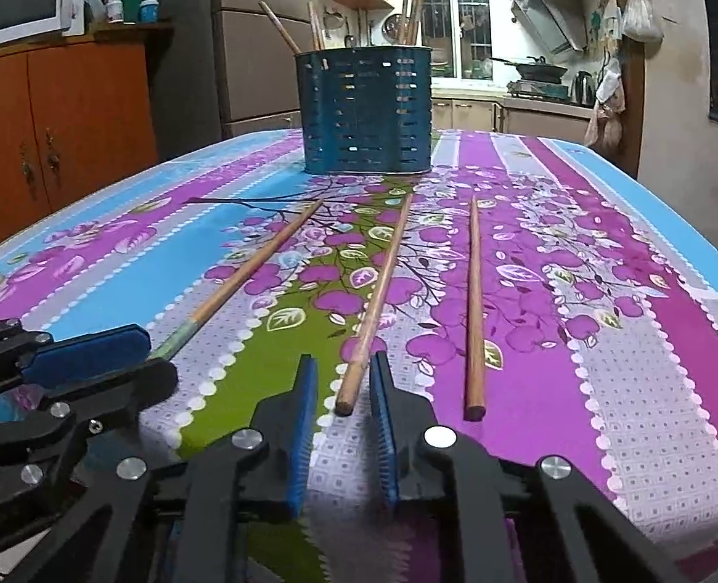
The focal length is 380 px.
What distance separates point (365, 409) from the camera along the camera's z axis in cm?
12.6

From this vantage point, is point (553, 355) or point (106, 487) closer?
point (106, 487)

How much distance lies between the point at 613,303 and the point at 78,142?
1096mm

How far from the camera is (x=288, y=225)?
0.898ft

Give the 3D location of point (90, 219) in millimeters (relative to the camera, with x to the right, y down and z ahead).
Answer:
(-302, -78, 343)

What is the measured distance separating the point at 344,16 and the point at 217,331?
3472mm

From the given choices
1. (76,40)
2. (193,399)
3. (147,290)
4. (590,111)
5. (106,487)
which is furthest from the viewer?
(590,111)

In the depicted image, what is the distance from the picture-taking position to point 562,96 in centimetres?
177.2

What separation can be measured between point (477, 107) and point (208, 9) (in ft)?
8.281

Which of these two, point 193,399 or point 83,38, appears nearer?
point 193,399

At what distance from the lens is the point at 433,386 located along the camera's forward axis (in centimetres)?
13.3

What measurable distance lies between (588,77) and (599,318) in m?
2.057

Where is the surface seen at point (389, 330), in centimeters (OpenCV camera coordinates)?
(1.3, 1.7, 16.4)

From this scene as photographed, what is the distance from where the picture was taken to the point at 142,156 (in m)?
0.947

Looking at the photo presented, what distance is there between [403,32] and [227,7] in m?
0.783

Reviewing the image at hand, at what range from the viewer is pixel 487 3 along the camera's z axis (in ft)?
8.730

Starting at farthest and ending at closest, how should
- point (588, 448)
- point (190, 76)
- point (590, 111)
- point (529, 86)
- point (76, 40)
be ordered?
point (529, 86) → point (590, 111) → point (190, 76) → point (76, 40) → point (588, 448)

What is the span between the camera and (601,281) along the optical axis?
189mm

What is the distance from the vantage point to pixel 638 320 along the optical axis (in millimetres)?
155

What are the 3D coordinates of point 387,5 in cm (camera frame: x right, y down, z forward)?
(28.8, -257.9, 270.9)

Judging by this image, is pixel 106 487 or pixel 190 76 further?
pixel 190 76

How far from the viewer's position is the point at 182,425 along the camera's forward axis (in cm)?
11.8

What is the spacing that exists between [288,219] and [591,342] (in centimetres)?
22.7
